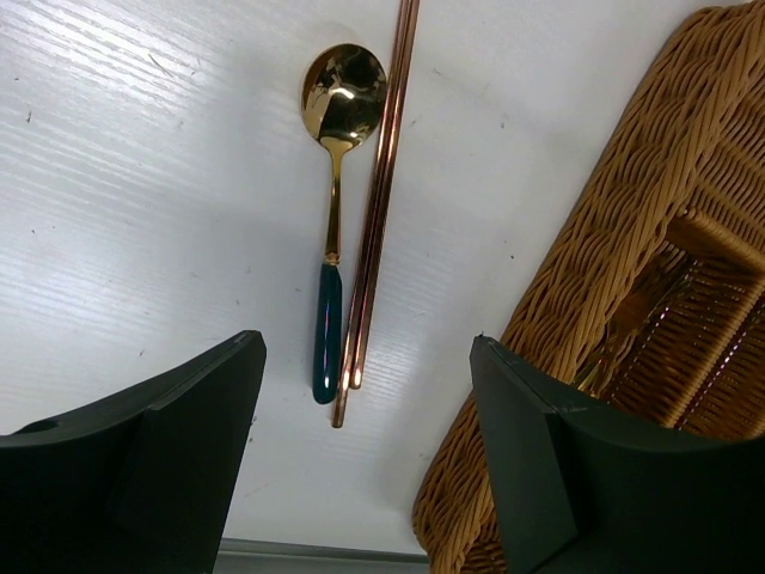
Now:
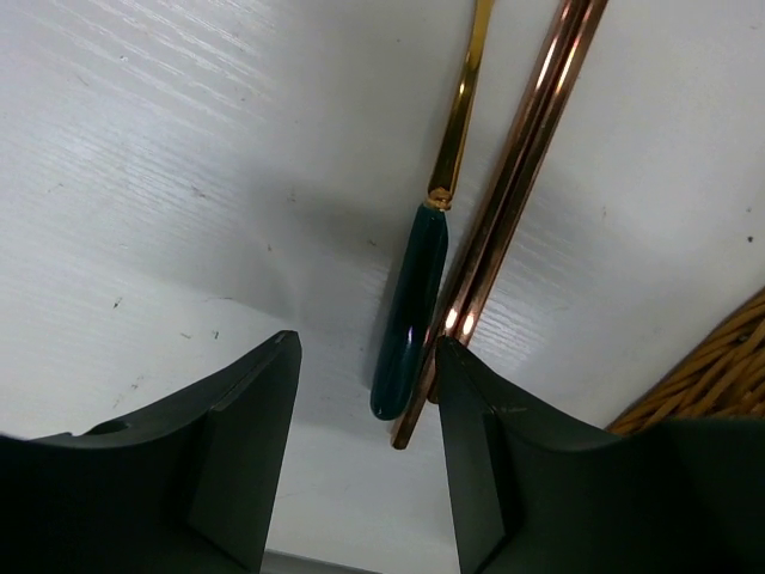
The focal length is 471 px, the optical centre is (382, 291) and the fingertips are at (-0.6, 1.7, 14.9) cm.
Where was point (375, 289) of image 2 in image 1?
[304, 320]
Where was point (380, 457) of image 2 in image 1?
[325, 437]
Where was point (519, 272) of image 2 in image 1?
[387, 294]
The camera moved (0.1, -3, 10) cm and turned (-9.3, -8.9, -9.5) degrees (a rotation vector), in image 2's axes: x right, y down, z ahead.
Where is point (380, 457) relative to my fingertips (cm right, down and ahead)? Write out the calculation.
Match in image 1: (325, 437)
Lens distortion: small
Without the rotation = (325, 437) rotated by (9.3, 8.9, 9.5) degrees = (383, 351)
Parallax in y = 351 - 457 = -106 px
Pixels from centre = 351 - 291 = 60 px
Depth = (focal length * move down - pixels from centre * move ahead) / parallax = (471 * (-3) - 60 * 10) / (-106) = (-1413 - 600) / (-106) = -2013 / (-106) = 19.0 cm
Right of the camera = (x - centre x) * depth / focal length = (380 - 382) * 19.0 / 471 = -0.1 cm
Down from the camera = (y - centre y) * depth / focal length = (457 - 291) * 19.0 / 471 = 6.7 cm
Offset = (right, down, depth) - fingertips = (-0.1, 6.7, 19.0) - (-0.6, 1.7, 14.9) = (0.5, 5.0, 4.1) cm
If I closed now, would that point be between the fingertips? no
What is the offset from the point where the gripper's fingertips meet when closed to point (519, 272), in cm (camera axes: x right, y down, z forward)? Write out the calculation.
Match in image 1: (387, 294)
Lens distortion: small
Without the rotation = (387, 294) rotated by (9.3, 8.9, 9.5) degrees = (467, 224)
Parallax in x = 467 - 519 = -52 px
Pixels from centre = 467 - 382 = 85 px
Depth = (focal length * move right - pixels from centre * move ahead) / parallax = (471 * 0.1 - 85 * 10) / (-52) = (47.1 - 850) / (-52) = -802.9 / (-52) = 15.4 cm
Right of the camera = (x - centre x) * depth / focal length = (519 - 382) * 15.4 / 471 = 4.5 cm
Down from the camera = (y - centre y) * depth / focal length = (272 - 291) * 15.4 / 471 = -0.6 cm
Offset = (right, down, depth) - fingertips = (4.5, -0.6, 15.4) - (-0.6, 1.7, 14.9) = (5.1, -2.3, 0.5) cm
If I closed now, would that point be between the fingertips? no
